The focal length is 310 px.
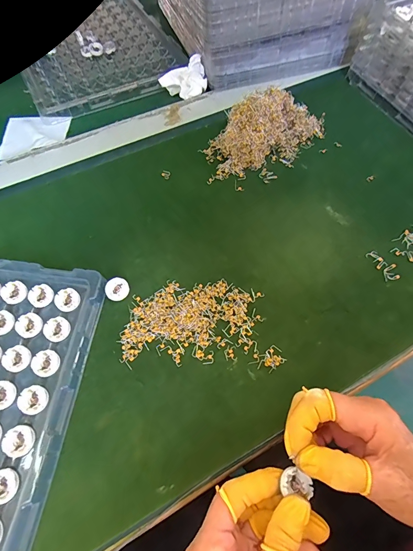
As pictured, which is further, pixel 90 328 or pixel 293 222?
pixel 293 222

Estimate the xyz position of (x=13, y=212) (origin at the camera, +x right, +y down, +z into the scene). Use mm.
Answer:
(-230, -75, 375)

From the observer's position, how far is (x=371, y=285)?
339 mm

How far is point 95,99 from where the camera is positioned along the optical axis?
1.581ft

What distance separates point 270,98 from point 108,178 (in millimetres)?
228

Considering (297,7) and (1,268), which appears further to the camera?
(297,7)

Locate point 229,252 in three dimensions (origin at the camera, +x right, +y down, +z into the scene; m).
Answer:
(0.026, -0.026, 0.353)

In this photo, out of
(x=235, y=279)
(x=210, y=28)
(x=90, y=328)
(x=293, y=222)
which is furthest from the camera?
(x=210, y=28)

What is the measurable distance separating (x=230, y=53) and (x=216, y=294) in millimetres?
356

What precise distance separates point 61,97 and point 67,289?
1.127 ft

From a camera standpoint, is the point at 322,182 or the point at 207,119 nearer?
the point at 322,182

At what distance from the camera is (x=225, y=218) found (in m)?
0.374

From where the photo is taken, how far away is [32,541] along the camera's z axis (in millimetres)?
235

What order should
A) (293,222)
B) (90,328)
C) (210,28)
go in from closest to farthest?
(90,328), (293,222), (210,28)

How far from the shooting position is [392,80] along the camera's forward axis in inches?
17.15

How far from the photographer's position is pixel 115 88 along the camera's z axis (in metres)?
0.494

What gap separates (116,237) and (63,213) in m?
0.076

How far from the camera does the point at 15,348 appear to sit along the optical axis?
292 mm

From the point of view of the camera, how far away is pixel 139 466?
258 mm

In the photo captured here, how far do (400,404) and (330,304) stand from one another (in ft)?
2.747

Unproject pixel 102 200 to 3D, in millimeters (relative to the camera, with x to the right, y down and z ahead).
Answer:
(-126, -91, 381)

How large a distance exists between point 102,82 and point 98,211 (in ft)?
0.889

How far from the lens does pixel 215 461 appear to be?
0.269m
